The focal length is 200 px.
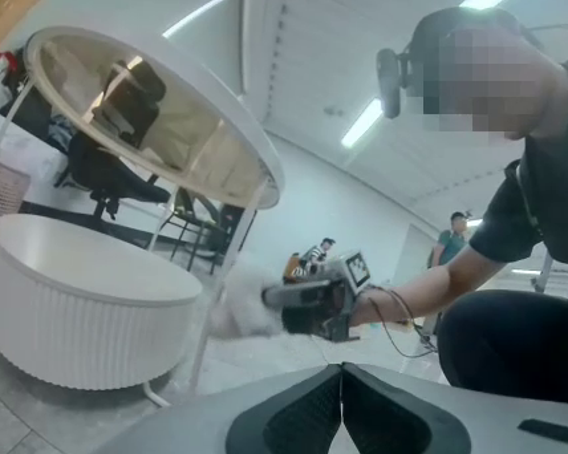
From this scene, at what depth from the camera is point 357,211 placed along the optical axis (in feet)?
14.665

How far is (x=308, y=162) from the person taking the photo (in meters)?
4.510

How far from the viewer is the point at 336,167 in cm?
457.8

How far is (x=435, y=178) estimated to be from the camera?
329.8 centimetres

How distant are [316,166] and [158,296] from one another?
4575mm

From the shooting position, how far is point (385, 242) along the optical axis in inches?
174.45

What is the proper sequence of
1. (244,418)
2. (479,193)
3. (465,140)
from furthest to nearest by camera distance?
(479,193) > (465,140) > (244,418)

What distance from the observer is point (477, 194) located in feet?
9.321

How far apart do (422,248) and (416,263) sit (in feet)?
1.611

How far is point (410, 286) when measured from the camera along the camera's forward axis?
0.335 metres

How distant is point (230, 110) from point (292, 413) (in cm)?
26.0

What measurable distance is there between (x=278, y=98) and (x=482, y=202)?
4570 mm

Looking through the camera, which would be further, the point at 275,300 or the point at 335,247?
the point at 335,247

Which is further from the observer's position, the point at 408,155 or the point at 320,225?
the point at 320,225

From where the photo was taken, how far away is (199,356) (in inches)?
10.10

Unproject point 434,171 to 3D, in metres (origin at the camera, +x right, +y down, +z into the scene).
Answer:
(2.822, -1.206, 3.186)

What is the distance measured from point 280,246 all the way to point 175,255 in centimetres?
224.9

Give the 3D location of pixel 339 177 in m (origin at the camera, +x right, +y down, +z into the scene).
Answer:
(1.237, -1.188, 4.545)

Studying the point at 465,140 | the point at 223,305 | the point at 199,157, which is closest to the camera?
the point at 223,305

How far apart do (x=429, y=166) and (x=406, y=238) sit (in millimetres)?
2078

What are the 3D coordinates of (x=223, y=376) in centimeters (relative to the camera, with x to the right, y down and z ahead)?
(-17.0, 35.8, 41.7)

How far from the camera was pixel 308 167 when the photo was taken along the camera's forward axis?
14.719 ft

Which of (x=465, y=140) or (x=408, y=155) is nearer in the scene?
(x=465, y=140)
